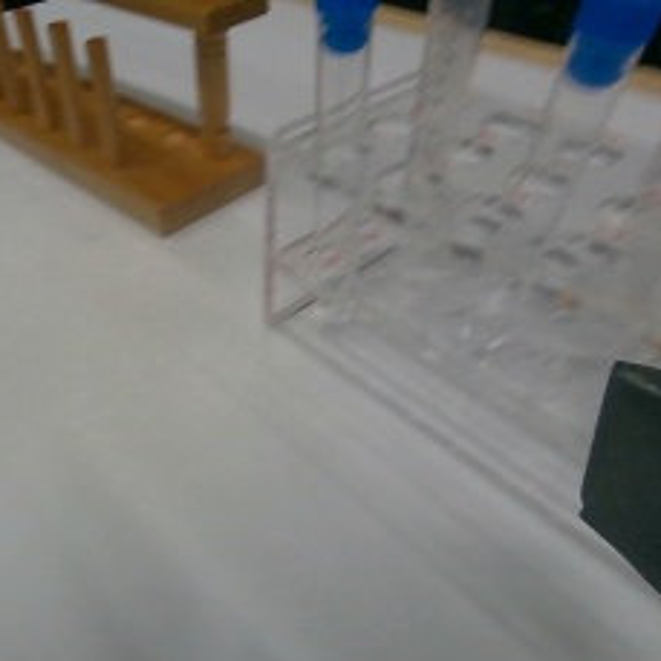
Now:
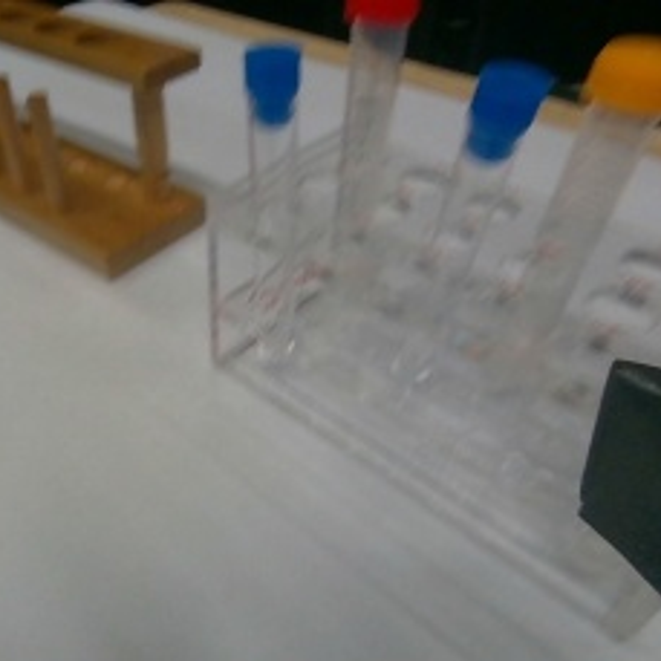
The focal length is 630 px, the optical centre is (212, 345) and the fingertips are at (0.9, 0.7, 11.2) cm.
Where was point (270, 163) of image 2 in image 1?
[338, 104]
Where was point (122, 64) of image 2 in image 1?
[186, 8]
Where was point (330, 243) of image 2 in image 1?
[401, 195]
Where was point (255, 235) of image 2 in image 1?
[318, 177]
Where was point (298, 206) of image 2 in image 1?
[367, 150]
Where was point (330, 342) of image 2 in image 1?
[396, 302]
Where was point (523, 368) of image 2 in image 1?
[620, 326]
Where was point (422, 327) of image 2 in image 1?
[503, 285]
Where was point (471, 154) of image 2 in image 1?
[571, 80]
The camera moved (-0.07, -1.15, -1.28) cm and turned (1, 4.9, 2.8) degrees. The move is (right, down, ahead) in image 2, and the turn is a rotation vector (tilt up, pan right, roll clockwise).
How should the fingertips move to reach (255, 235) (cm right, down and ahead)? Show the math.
In image 1: (318, 177)
Lens distortion: small
Corrected for the turn = (318, 177) rotated by (-1, -4.9, -2.8) degrees = (255, 187)
Parallax in y = 187 - 235 = -48 px
Pixels from centre = 187 - 345 = -158 px
Depth = (focal length * move down - pixels from centre * move ahead) / parallax = (630 * (-1.15) - (-158) * (-1.28)) / (-48) = (-724.5 - 202.24) / (-48) = -926.74 / (-48) = 19.3 cm
Right of the camera = (x - centre x) * depth / focal length = (255 - 212) * 19.3 / 630 = 1.3 cm
Down from the camera = (y - centre y) * depth / focal length = (235 - 345) * 19.3 / 630 = -3.4 cm
Offset = (right, down, depth) - fingertips = (1.3, -3.4, 19.3) - (0.9, 0.7, 11.2) = (0.4, -4.1, 8.1) cm
If I closed now, would that point be between the fingertips? no
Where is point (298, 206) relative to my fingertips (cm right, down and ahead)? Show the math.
In image 1: (367, 150)
Lens distortion: small
Corrected for the turn = (367, 150) rotated by (-1, -4.9, -2.8) degrees = (301, 159)
Parallax in y = 159 - 206 = -47 px
Pixels from centre = 159 - 345 = -186 px
Depth = (focal length * move down - pixels from centre * move ahead) / parallax = (630 * (-1.15) - (-186) * (-1.28)) / (-47) = (-724.5 - 238.08) / (-47) = -962.58 / (-47) = 20.5 cm
Right of the camera = (x - centre x) * depth / focal length = (298 - 212) * 20.5 / 630 = 2.8 cm
Down from the camera = (y - centre y) * depth / focal length = (206 - 345) * 20.5 / 630 = -4.5 cm
Offset = (right, down, depth) - fingertips = (2.8, -4.5, 20.5) - (0.9, 0.7, 11.2) = (1.9, -5.2, 9.3) cm
If I closed now, would that point be between the fingertips? no
